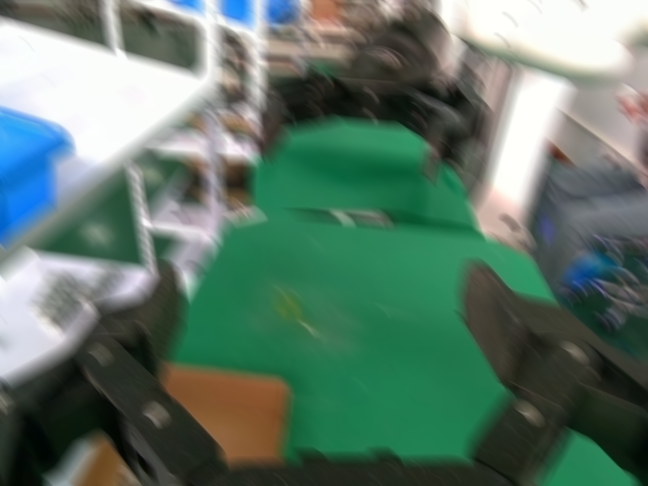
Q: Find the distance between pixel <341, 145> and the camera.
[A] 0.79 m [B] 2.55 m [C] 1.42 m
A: C
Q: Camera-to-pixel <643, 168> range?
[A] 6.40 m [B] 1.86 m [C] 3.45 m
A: B
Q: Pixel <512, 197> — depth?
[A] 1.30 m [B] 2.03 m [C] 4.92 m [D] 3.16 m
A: B
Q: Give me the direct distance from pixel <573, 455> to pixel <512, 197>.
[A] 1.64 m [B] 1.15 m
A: A
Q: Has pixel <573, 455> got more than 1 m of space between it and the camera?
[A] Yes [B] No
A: B
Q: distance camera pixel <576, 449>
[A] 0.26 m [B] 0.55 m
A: B
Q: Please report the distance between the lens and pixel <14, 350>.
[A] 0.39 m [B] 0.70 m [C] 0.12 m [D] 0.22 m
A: B
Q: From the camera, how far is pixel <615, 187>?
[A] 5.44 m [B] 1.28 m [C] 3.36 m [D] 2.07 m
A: D
